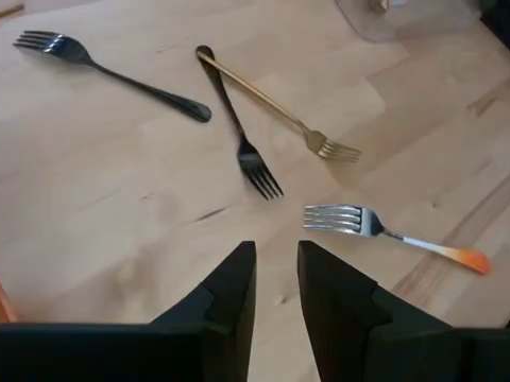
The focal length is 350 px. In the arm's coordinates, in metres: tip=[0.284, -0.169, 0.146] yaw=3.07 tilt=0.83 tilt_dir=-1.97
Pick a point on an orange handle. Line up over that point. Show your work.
Orange handle: pixel (389, 236)
Where the gripper would land: (183, 306)
Offset right in the picture ≈ 0.179 m
Offset up in the picture ≈ 0.065 m
Picture right, in the arm's axes = (cos(yaw), sin(yaw)) = (cos(3.07), sin(3.07)) = (-0.997, 0.072)
Picture up, in the arm's axes = (-sin(yaw), cos(yaw)) = (-0.072, -0.997)
Move = offset right × picture right + offset up × picture up = 0.179 × (-0.997, 0.072) + 0.065 × (-0.072, -0.997) = (-0.183, -0.052) m
New position = tip + move = (0.284, -0.169) + (-0.183, -0.052) = (0.101, -0.221) m
Distance to move = √((-0.183)² + (-0.052)²) = 0.190 m
Lined up already (within 0.02 m)? 0.190 ≥ 0.02, so no
